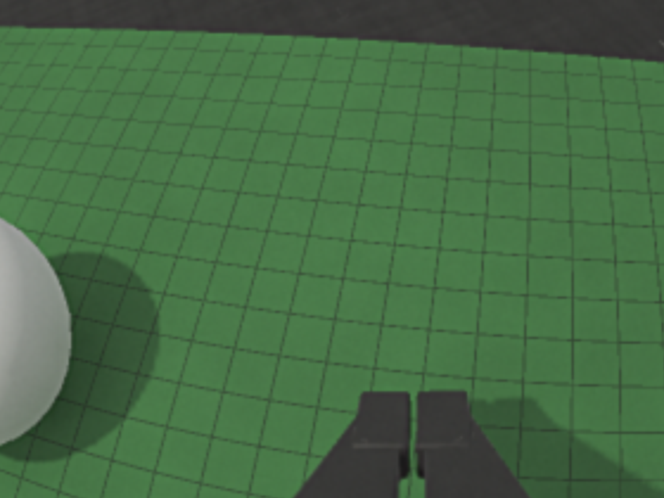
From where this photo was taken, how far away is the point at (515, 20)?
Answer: Approx. 0.215 m
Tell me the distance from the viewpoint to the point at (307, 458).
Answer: Approx. 0.147 m
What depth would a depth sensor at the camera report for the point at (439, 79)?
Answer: Approx. 0.203 m
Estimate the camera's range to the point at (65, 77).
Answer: Approx. 0.226 m
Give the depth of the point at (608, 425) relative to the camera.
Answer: Approx. 0.141 m
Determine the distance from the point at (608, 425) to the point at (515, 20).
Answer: Approx. 0.142 m
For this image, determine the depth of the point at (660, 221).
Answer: Approx. 0.166 m
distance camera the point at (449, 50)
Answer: Approx. 0.209 m
